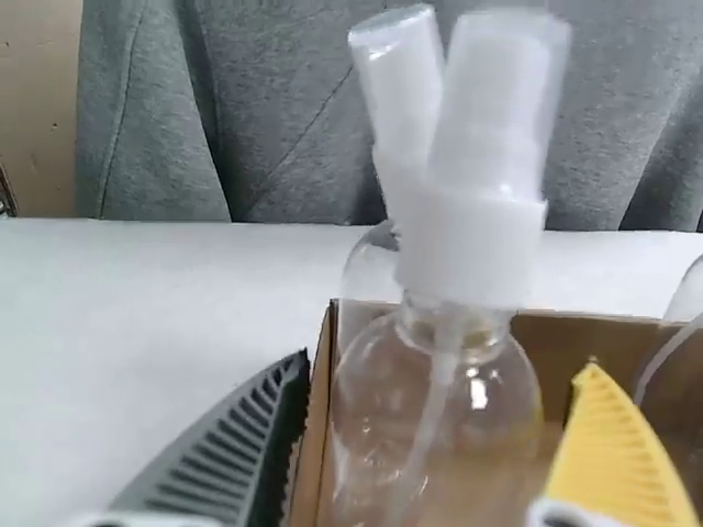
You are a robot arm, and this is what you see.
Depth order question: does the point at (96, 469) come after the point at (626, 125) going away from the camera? No
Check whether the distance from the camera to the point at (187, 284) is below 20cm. No
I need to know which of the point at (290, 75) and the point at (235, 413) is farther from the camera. point at (290, 75)
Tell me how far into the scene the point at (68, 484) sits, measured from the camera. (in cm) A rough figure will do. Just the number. 18
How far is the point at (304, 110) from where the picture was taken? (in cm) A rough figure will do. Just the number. 31
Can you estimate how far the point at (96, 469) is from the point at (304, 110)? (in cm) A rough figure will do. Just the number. 22
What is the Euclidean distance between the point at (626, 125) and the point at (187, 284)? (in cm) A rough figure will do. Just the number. 30
